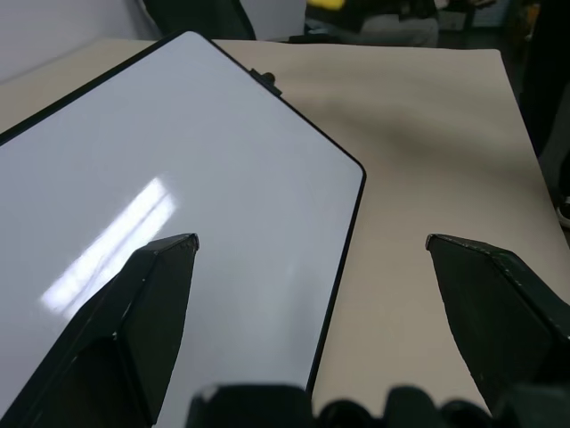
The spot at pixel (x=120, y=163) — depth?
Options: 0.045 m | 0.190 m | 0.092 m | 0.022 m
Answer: 0.190 m
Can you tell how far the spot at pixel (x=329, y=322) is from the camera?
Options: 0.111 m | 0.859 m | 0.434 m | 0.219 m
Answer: 0.219 m
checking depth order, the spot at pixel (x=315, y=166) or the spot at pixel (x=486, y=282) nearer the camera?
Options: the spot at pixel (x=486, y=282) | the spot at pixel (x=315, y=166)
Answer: the spot at pixel (x=486, y=282)
